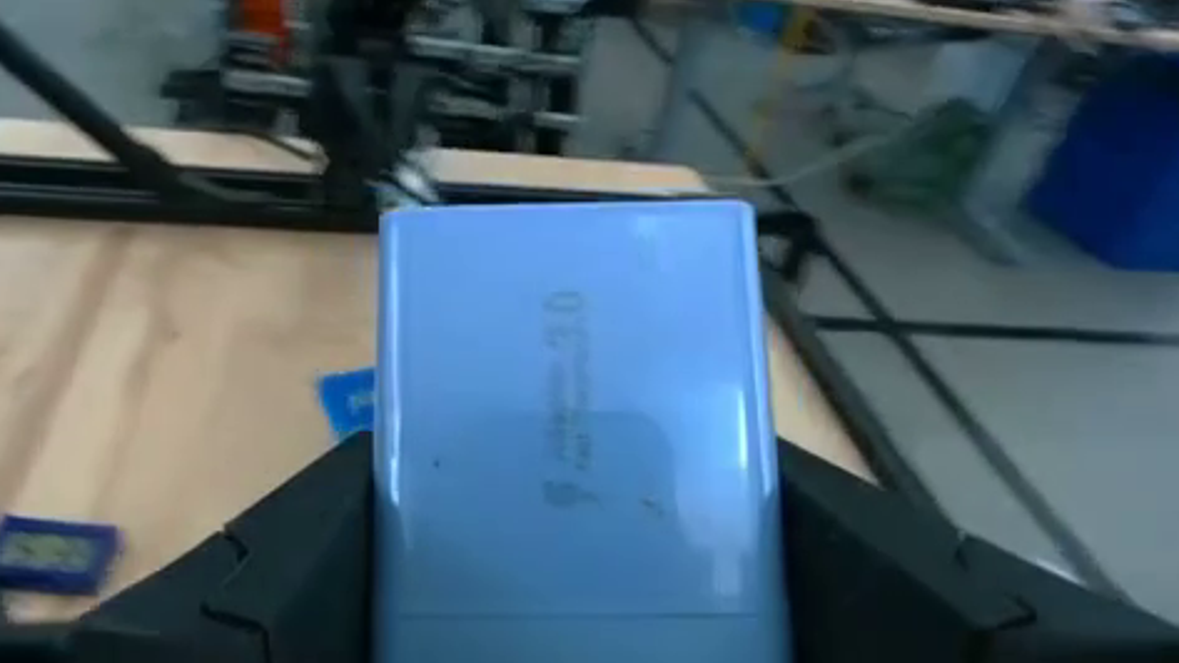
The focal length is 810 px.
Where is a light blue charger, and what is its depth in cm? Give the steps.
Pixel: (582, 581)
Opposite edges: (377, 452), (773, 452)
Apparent span = 773 - 377 = 396 px
True span ≈ 4.1 cm
Depth = focal length * true span / apparent span = 810 * 4.1 / 396 = 8.4 cm
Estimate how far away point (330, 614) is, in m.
0.077
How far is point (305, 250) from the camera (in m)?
0.674
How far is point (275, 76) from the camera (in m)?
0.488
